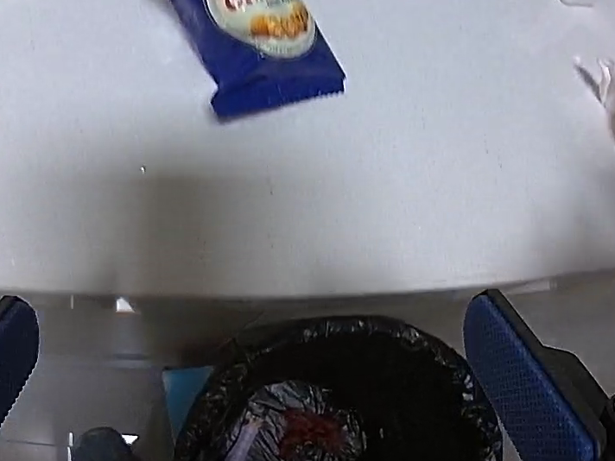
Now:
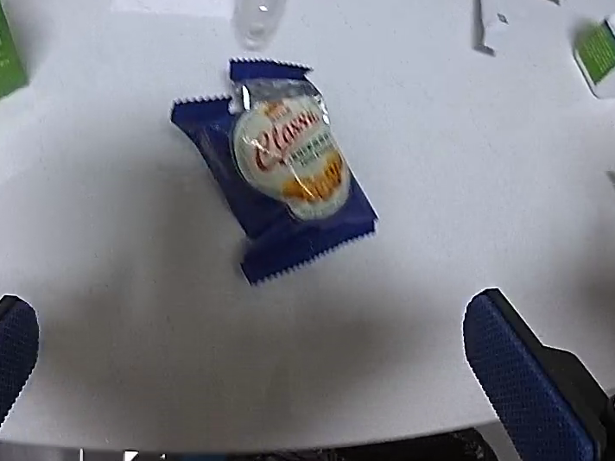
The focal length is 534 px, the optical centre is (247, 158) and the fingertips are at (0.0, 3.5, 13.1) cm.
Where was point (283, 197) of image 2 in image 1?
[251, 37]
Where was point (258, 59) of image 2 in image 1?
out of view
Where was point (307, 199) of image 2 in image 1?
[273, 36]
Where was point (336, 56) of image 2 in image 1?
out of view
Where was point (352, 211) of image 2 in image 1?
[320, 63]
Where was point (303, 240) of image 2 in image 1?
[272, 84]
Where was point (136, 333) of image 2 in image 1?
[109, 175]
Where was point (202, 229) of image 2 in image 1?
[174, 80]
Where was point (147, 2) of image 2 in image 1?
out of view
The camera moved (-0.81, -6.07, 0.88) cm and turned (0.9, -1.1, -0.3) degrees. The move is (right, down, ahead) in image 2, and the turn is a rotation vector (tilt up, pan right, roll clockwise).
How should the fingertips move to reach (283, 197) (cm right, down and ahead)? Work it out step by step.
Match in image 1: (251, 37)
Lens distortion: small
Corrected for the turn = (251, 37) rotated by (-0.9, 1.1, 0.3) degrees = (262, 46)
Parallax in y = 46 - 197 = -151 px
Pixels from centre = 46 - 158 = -112 px
Depth = (focal length * move down - pixels from centre * move ahead) / parallax = (534 * (-6.07) - (-112) * 0.88) / (-151) = (-3241.38 - (-98.56)) / (-151) = -3142.82 / (-151) = 20.8 cm
Right of the camera = (x - centre x) * depth / focal length = (283 - 247) * 20.8 / 534 = 1.4 cm
Down from the camera = (y - centre y) * depth / focal length = (197 - 158) * 20.8 / 534 = 1.5 cm
From the fingertips = (right, down, depth) - fingertips = (1.4, 1.5, 20.8) - (0.0, 3.5, 13.1) = (1.4, -2.0, 7.7) cm
Between the fingers? no
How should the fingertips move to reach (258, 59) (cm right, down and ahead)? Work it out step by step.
Match in image 1: out of view, so can't triangulate
Depth ≈ 24.3 cm
Right of the camera = (x - centre x) * depth / focal length = (258 - 247) * 24.3 / 534 = 0.5 cm
Down from the camera = (y - centre y) * depth / focal length = (59 - 158) * 24.3 / 534 = -4.5 cm
From the fingertips = (right, down, depth) - fingertips = (0.5, -4.5, 24.3) - (0.0, 3.5, 13.1) = (0.5, -8.0, 11.2) cm
Between the fingers? no
